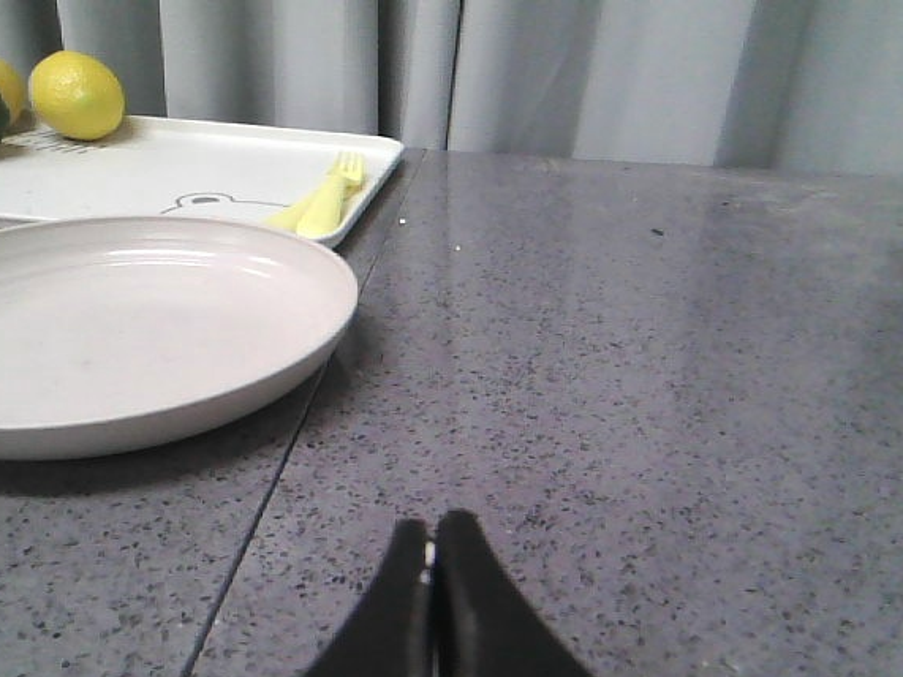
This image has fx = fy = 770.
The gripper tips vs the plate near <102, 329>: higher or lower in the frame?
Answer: Lower.
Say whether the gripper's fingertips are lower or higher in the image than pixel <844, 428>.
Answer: Lower.
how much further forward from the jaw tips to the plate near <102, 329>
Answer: Approximately 21.8 cm.
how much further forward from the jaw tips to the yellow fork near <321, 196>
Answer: Approximately 37.9 cm.
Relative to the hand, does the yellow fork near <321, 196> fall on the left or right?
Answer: Left.
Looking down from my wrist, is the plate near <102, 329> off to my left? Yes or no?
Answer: yes
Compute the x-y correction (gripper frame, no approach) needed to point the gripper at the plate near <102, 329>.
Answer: Left: 14.1 cm; down: 3.2 cm.
